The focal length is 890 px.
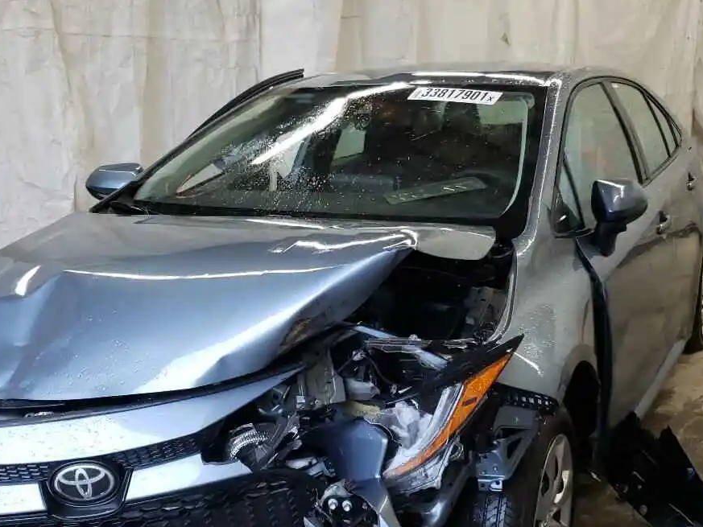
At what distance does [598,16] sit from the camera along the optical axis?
661cm

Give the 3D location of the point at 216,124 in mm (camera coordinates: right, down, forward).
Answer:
(-455, -469, 2973)

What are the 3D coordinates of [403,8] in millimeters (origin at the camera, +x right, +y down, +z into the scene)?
(310, -1534, 5289)

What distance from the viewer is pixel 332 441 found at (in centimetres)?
161

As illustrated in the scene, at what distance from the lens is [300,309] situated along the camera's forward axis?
1.65m

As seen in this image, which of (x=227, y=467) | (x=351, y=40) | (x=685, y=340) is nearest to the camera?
(x=227, y=467)

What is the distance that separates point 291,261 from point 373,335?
23cm

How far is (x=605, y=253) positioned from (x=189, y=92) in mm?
2922

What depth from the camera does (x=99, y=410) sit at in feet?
5.24

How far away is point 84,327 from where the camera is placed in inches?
67.3

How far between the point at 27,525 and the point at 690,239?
8.84 feet

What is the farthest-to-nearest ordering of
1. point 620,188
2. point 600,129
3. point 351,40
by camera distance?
point 351,40
point 600,129
point 620,188

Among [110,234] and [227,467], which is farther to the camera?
[110,234]

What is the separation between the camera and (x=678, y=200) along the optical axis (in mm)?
3291

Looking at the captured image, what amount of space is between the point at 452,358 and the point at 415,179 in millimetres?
801

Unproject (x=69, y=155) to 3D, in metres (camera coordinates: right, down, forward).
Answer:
(-1.38, -0.53, 4.34)

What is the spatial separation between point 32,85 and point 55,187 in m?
0.50

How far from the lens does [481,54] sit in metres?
5.79

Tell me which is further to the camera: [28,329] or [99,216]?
[99,216]

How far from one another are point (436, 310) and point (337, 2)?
10.8 ft

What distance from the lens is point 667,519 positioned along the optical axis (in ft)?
8.22

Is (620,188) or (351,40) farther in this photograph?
(351,40)

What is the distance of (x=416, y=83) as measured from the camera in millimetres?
2770
